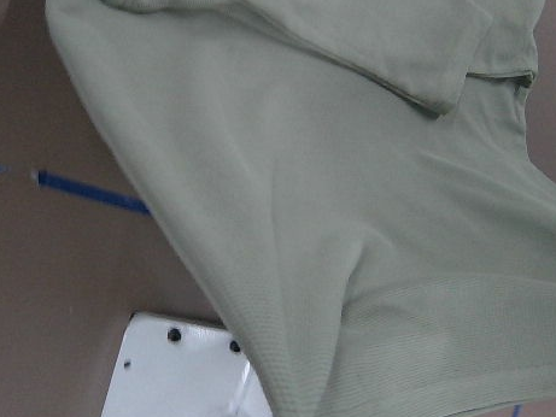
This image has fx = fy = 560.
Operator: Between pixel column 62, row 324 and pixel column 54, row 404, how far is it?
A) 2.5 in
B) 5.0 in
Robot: A
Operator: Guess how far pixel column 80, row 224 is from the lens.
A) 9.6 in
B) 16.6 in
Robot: B
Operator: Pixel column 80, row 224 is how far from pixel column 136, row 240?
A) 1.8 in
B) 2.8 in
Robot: A
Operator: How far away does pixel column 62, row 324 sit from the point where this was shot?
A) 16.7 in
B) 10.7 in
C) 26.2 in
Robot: A
